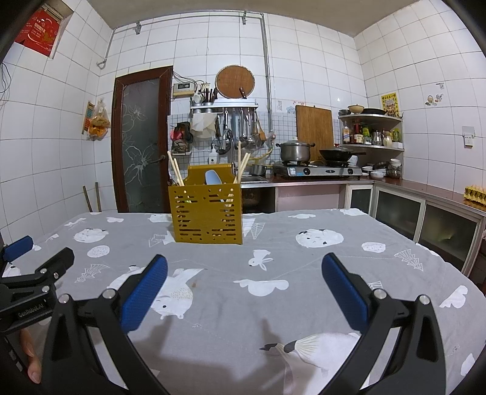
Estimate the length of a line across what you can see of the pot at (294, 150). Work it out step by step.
Real size ≈ 16.6 cm
Edges: (295, 139), (295, 161)
Size in pixels = 161 - 139 = 22 px
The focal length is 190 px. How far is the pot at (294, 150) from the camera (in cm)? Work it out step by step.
Depth = focal length × real size / size in pixels = 190 × 16.6 / 22 = 143.4 cm
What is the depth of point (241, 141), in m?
1.565
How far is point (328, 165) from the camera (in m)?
1.471
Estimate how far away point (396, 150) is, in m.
1.428
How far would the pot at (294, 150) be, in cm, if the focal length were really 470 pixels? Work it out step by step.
Depth = focal length × real size / size in pixels = 470 × 16.6 / 22 = 354.6 cm
